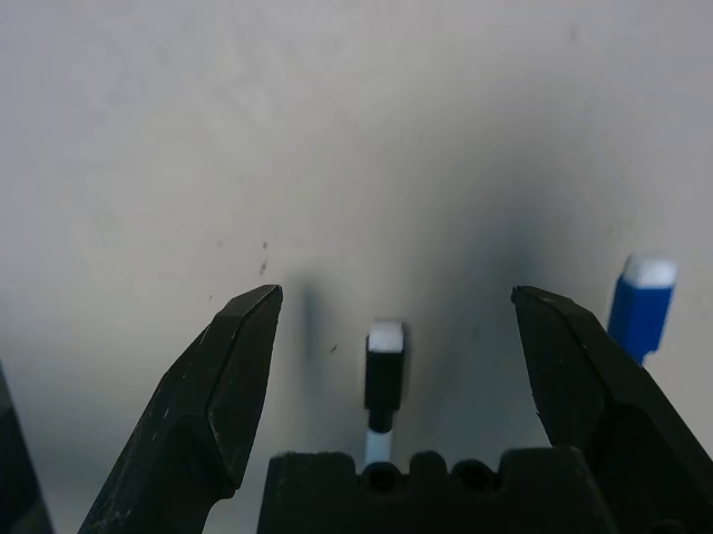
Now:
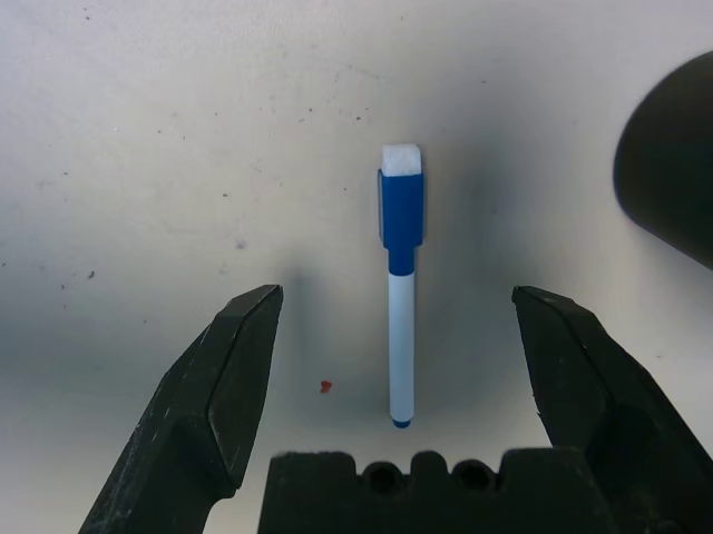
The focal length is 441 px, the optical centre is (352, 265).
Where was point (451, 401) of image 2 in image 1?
hidden
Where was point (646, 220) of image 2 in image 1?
out of view
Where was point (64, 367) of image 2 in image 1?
[291, 428]
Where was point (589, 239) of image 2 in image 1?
out of view
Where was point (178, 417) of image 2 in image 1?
on the gripper
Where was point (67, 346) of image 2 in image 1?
[301, 408]
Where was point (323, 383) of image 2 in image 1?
hidden
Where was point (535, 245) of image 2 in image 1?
out of view
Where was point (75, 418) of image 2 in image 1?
hidden
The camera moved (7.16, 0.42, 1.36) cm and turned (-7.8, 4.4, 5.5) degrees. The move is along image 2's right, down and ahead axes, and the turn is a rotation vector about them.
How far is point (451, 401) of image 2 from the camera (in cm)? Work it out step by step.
Same point in image 1: hidden, so can't triangulate
Depth: about 17.7 cm
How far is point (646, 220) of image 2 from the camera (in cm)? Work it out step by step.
Same point in image 1: out of view, so can't triangulate
Depth: about 13.9 cm
